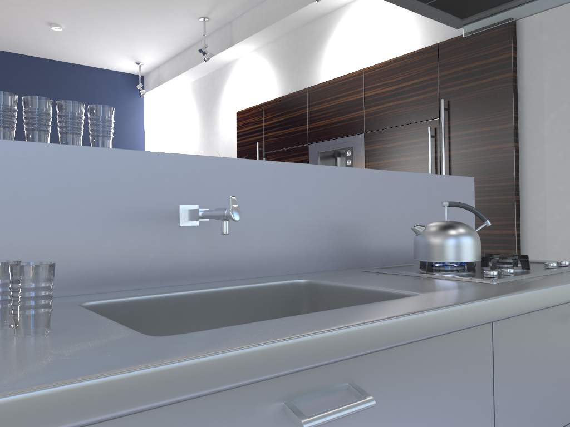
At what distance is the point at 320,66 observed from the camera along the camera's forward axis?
5120 millimetres

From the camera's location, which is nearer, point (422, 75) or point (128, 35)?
point (422, 75)

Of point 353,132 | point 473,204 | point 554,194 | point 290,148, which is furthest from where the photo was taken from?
point 290,148

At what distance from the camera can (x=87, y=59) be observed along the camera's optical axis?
720cm

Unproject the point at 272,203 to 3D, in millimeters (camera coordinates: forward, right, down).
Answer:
(1672, -42, -33)

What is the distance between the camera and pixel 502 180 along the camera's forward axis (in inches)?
138

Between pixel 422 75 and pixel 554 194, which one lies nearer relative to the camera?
pixel 554 194

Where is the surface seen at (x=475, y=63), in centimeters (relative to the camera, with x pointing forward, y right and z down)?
(367, 142, -112)

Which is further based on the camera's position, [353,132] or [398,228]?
[353,132]

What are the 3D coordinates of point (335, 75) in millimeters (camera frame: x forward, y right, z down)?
(4941, 504, -1385)

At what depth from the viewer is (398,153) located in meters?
4.23

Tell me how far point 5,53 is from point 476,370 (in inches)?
299

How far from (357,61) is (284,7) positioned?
1059mm

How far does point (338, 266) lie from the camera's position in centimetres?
185

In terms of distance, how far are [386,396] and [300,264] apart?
32.2 inches

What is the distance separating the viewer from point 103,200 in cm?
133

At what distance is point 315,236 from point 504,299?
2.44ft

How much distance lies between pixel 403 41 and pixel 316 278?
330 centimetres

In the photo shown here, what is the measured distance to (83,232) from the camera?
1293mm

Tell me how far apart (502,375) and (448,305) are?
12.5 inches

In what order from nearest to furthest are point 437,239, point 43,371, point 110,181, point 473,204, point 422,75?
point 43,371
point 110,181
point 437,239
point 473,204
point 422,75

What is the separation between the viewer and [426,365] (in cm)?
103

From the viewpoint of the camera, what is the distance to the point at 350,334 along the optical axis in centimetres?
86
